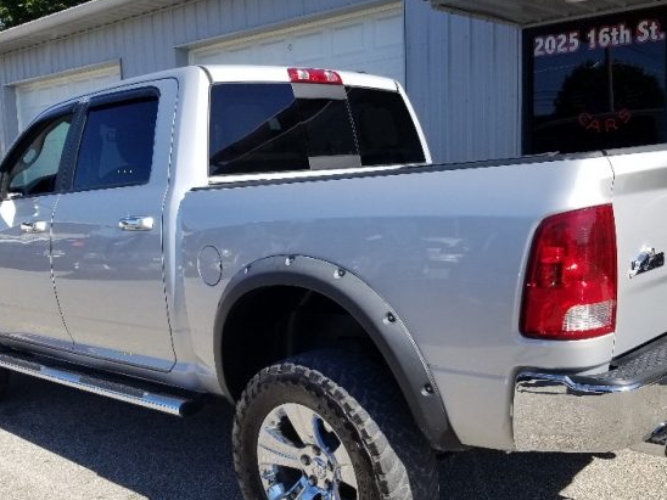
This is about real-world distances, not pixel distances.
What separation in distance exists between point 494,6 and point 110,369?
4027 millimetres

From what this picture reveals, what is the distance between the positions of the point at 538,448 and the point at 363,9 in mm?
6379

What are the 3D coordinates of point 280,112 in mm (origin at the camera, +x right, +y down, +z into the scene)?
(-262, -682, 4084)

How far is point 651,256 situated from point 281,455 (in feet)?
5.13

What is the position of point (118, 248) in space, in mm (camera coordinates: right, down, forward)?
(-1015, -4, 3875)

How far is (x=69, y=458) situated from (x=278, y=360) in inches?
66.5

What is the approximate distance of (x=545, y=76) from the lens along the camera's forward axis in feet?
22.5

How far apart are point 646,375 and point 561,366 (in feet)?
0.92

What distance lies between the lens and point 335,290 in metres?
2.91

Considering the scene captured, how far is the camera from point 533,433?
2488 millimetres

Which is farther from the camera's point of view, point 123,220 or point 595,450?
point 123,220

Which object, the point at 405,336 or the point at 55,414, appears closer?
the point at 405,336

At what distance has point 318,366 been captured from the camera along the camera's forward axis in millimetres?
3026

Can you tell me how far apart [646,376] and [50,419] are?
4.09 meters

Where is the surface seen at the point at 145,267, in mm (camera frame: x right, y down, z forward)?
(-858, 80, 3734)

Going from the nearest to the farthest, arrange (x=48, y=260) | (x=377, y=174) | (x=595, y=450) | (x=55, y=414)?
1. (x=595, y=450)
2. (x=377, y=174)
3. (x=48, y=260)
4. (x=55, y=414)

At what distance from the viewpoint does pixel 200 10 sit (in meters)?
10.0

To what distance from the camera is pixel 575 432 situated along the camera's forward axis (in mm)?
2421

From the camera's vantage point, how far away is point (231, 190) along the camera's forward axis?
3421 mm

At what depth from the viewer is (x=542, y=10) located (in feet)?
21.0

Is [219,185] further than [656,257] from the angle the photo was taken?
Yes

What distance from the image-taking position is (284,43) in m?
9.15

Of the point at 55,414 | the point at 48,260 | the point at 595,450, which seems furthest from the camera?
the point at 55,414
